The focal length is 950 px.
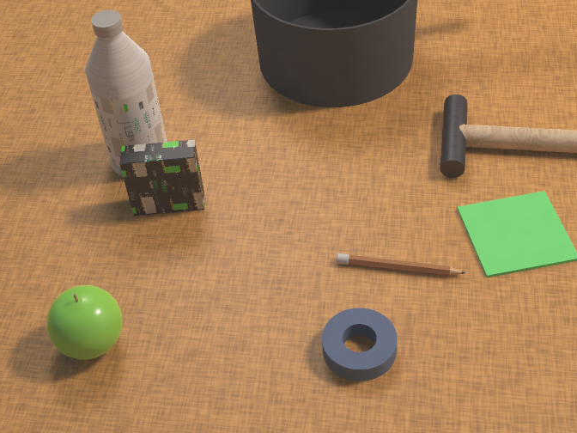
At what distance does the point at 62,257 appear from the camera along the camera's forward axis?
3.275 ft

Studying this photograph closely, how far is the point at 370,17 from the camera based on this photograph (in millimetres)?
1243

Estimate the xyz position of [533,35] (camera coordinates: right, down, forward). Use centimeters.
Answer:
(31.1, -22.9, 120.2)

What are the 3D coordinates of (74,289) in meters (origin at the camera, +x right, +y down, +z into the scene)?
(-0.201, 0.068, 0.889)

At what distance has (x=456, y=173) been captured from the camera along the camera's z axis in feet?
3.396

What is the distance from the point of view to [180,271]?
3.199 feet

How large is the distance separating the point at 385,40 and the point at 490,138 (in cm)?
16.4

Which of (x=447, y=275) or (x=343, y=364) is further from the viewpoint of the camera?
(x=447, y=275)

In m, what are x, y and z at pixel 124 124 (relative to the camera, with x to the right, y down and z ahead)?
(-0.176, -0.099, 1.011)

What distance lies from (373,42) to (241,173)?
0.211 meters

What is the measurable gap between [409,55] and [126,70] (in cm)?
36.2

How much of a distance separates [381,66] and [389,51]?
20mm

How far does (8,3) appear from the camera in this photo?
52.27 inches

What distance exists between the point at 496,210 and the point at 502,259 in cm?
6.8

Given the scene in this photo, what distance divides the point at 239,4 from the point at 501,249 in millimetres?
539

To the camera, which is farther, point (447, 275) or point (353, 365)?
point (447, 275)

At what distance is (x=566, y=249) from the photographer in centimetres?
95.7

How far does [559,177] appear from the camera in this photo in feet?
3.384

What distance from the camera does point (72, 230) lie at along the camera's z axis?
102.3 centimetres

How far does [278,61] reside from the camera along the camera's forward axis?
3.658ft
